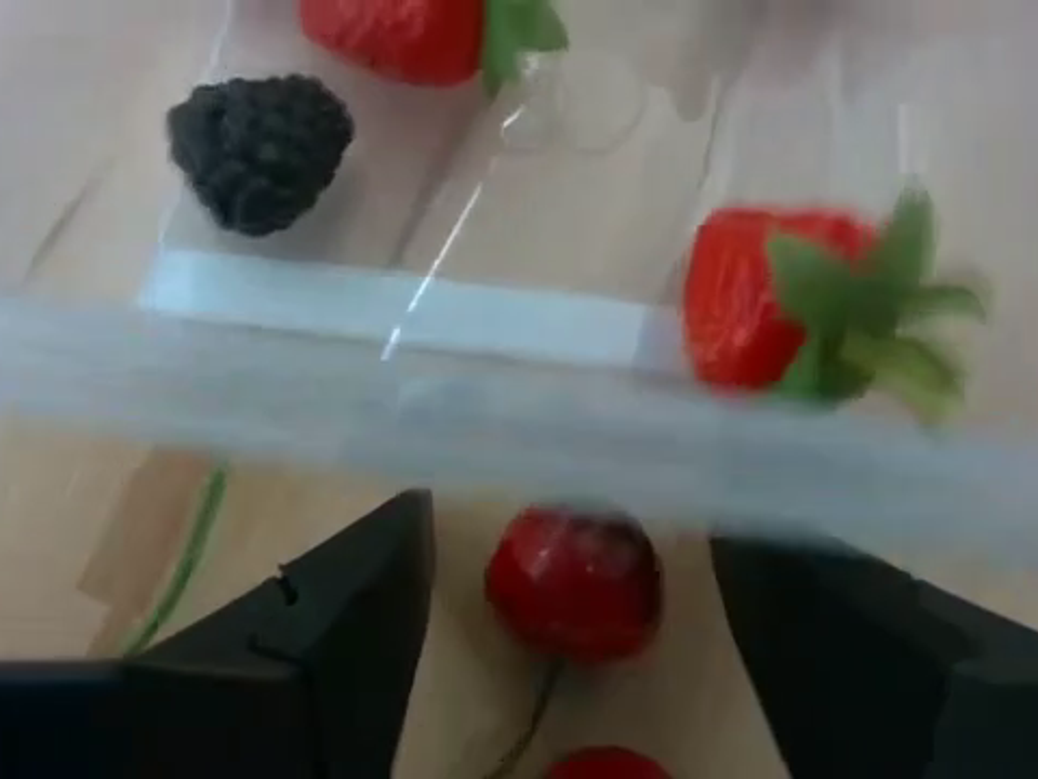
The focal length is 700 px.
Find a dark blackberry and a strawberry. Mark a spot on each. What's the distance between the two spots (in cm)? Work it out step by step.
Dark blackberry: at (260, 133), depth: about 11.7 cm
Strawberry: at (424, 42), depth: about 12.5 cm
Difference in the image plane: about 3.3 cm
Depth difference = 12.5 - 11.7 = 0.8 cm
Distance = sqrt(difference in the image plane^2 + depth difference^2) = sqrt(3.3^2 + 0.8^2) = 3.4 cm
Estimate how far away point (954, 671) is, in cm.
5.7
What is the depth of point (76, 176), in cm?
12.9
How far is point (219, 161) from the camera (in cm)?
11.7
